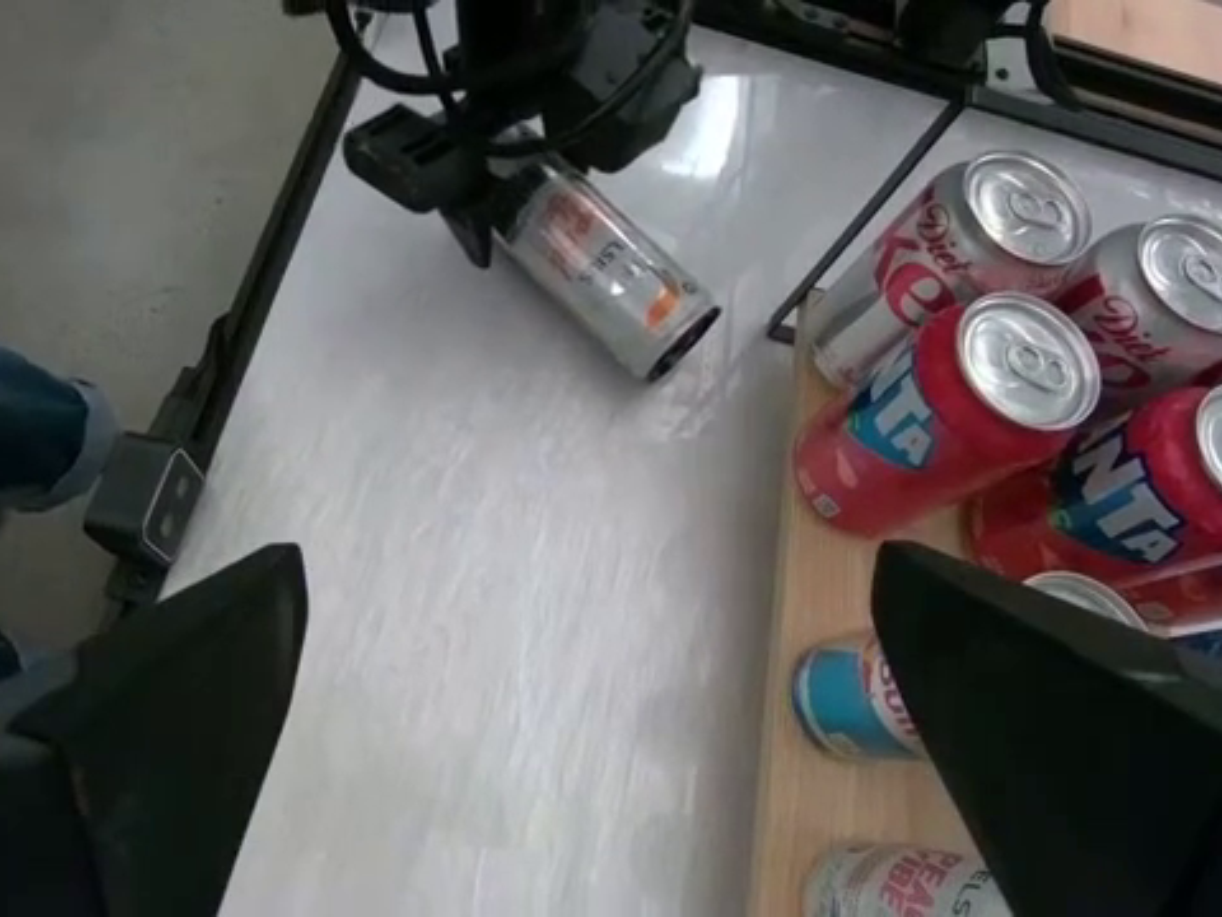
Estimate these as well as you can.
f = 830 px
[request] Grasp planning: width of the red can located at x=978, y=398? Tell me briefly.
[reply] The width across the red can located at x=978, y=398 works out to 61 mm.
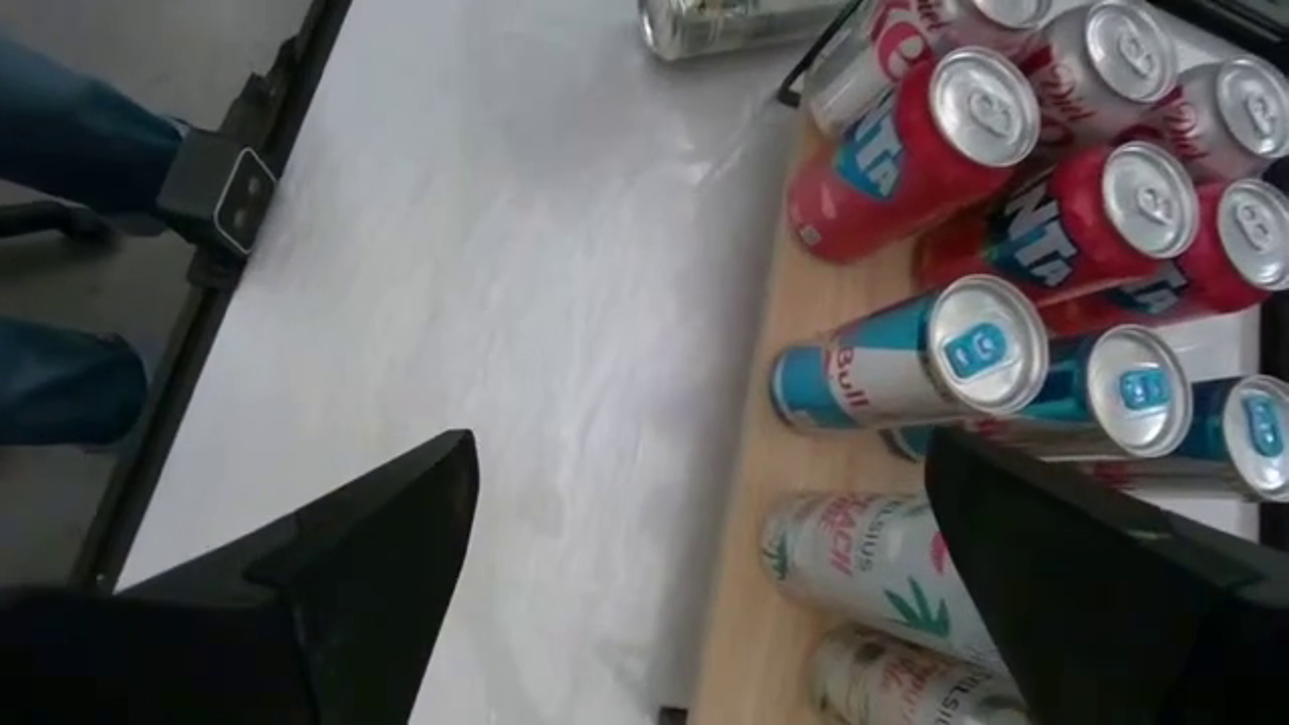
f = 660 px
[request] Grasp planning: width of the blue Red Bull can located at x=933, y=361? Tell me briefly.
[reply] The width across the blue Red Bull can located at x=933, y=361 works out to 47 mm.
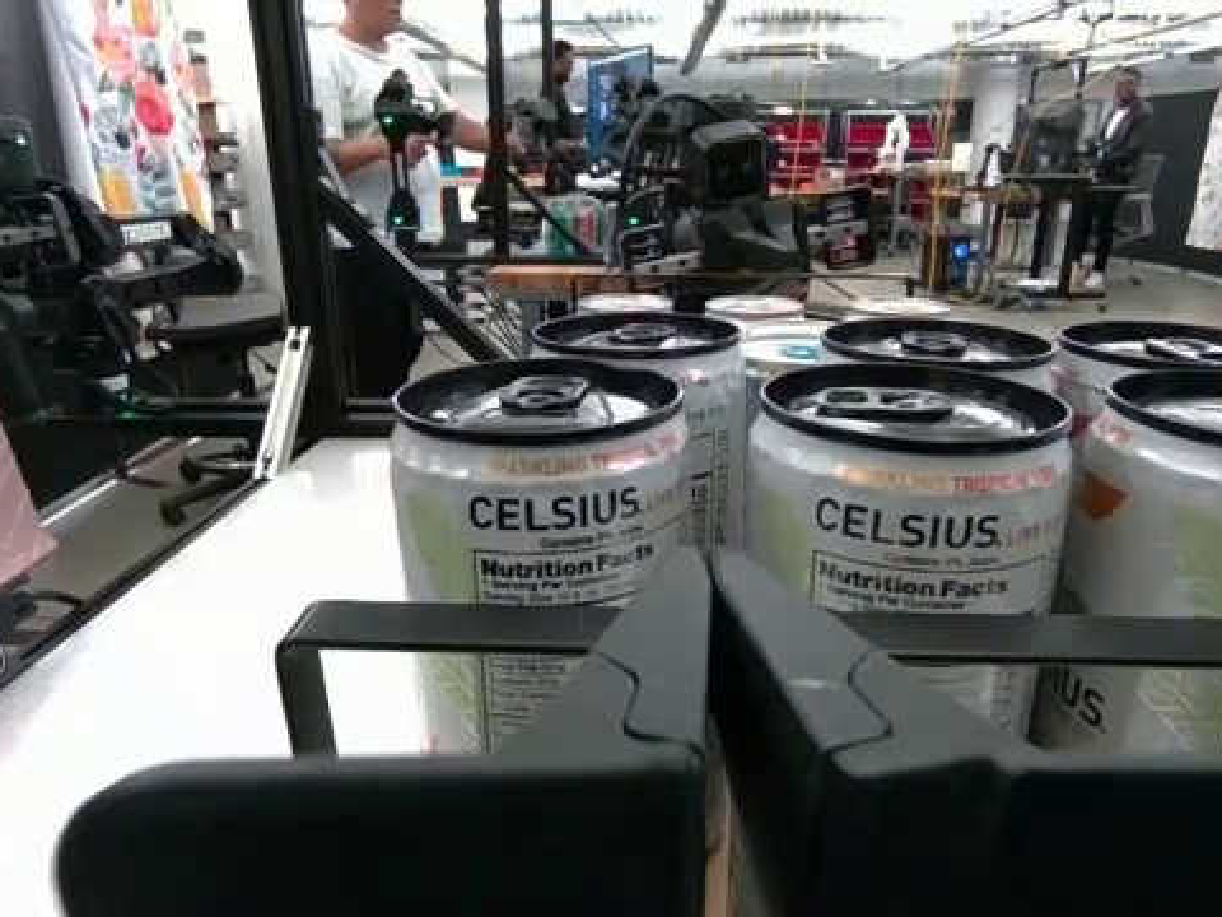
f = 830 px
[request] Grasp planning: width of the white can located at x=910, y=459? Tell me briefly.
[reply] The width across the white can located at x=910, y=459 works out to 53 mm.
